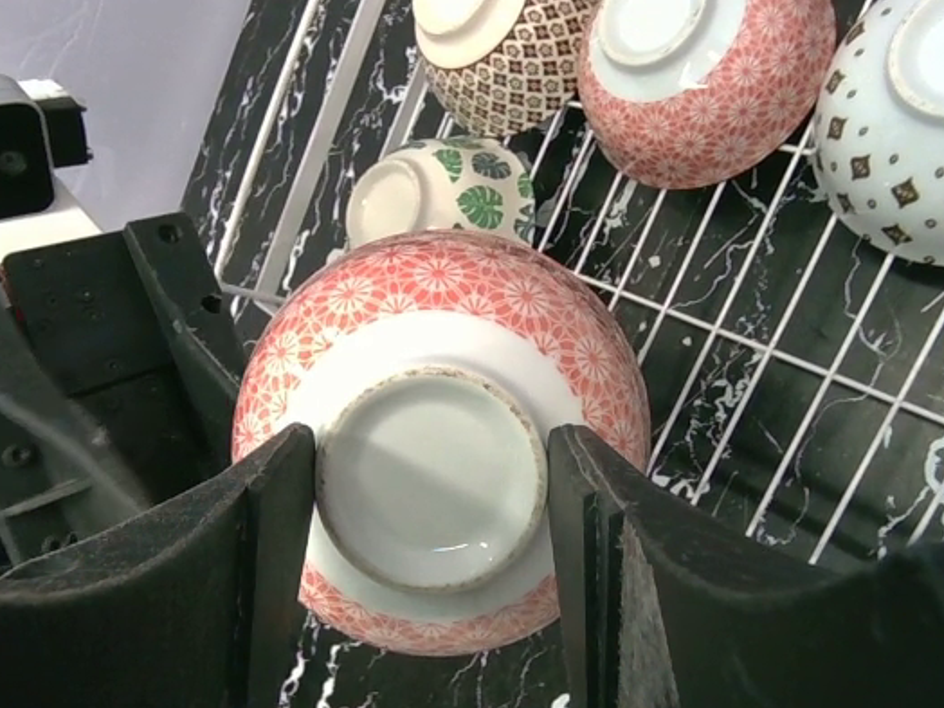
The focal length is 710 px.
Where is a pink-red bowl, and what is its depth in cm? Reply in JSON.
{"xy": [440, 323], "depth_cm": 15.3}
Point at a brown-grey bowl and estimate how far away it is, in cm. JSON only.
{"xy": [501, 17], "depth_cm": 34.7}
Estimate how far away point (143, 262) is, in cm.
23.7
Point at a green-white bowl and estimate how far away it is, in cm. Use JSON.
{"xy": [440, 188], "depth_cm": 36.3}
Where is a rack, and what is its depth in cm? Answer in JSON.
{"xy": [798, 406], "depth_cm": 33.2}
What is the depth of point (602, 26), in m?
0.30
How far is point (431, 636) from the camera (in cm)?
16.3
